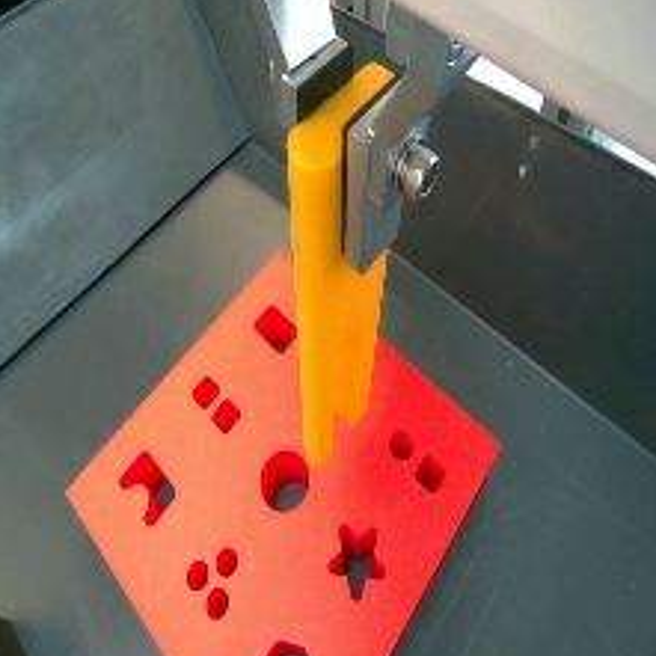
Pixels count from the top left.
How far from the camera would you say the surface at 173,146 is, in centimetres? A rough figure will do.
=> about 52 centimetres
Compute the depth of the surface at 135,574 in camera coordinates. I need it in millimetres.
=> about 307 millimetres
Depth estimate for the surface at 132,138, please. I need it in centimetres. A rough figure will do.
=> about 49 centimetres
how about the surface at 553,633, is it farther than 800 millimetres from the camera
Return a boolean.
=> false
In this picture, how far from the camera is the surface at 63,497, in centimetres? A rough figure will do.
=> about 38 centimetres
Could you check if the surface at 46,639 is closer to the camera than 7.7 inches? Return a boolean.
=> false
